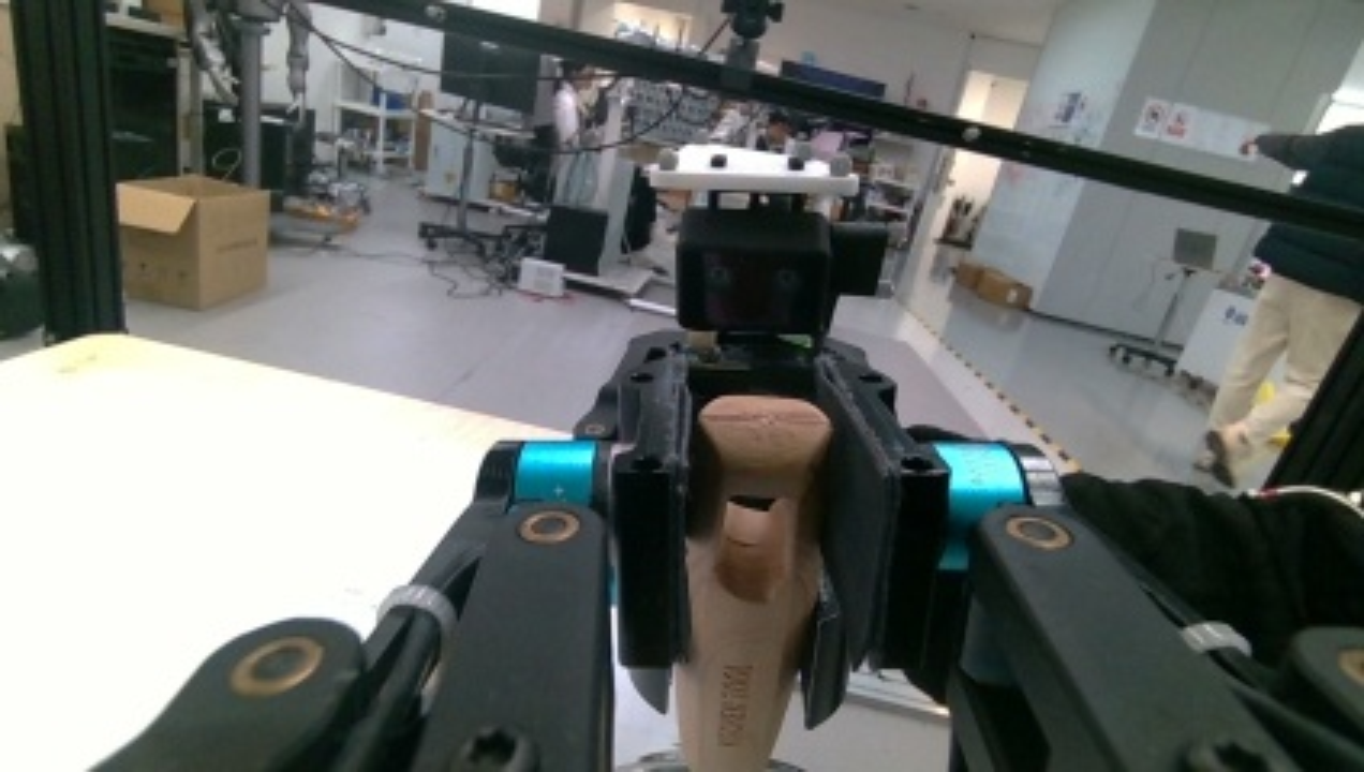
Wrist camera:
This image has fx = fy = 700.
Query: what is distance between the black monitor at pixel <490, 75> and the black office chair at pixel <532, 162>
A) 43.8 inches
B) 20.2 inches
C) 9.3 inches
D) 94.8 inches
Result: B) 20.2 inches
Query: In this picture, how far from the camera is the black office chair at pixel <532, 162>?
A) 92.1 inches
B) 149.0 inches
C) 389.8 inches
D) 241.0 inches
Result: B) 149.0 inches
